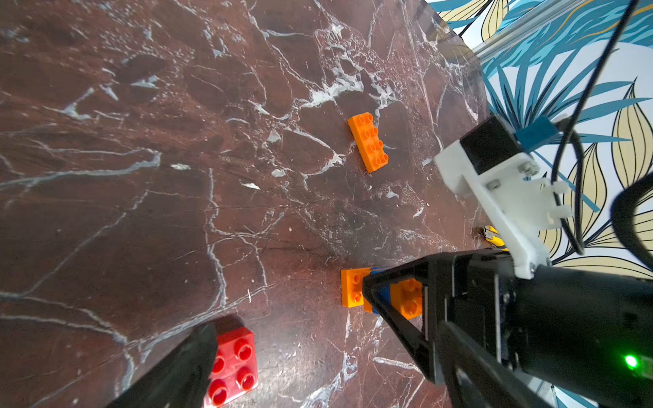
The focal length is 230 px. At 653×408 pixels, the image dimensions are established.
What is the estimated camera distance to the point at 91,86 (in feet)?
0.453

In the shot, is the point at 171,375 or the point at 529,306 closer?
the point at 171,375

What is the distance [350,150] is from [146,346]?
9.07 inches

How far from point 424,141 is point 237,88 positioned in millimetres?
294

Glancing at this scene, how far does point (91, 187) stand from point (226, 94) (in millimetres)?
108

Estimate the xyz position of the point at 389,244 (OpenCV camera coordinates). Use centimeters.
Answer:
(7.7, 4.7, 27.6)

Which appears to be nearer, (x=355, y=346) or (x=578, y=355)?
(x=578, y=355)

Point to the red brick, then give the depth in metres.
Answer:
(234, 368), 0.141 metres

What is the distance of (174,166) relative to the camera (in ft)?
0.514

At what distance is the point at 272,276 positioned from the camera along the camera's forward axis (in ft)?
0.604

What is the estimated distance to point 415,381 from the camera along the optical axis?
0.859 feet

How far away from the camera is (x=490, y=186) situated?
0.142 metres

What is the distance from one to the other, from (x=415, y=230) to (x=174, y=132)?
289 mm

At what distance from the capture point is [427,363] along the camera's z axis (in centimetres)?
13.0

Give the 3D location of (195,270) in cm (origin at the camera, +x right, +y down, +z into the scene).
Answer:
(-8.7, 4.2, 15.4)

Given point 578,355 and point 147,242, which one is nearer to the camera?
point 578,355

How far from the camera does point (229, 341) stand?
0.142m

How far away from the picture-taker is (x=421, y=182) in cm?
34.4
